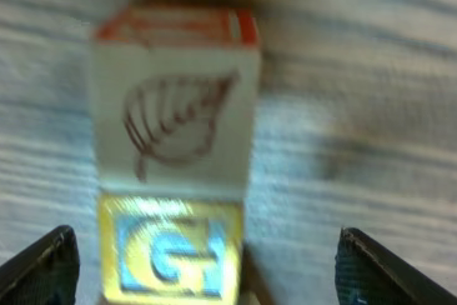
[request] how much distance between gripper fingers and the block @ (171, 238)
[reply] 1.6 centimeters from the fingertips.
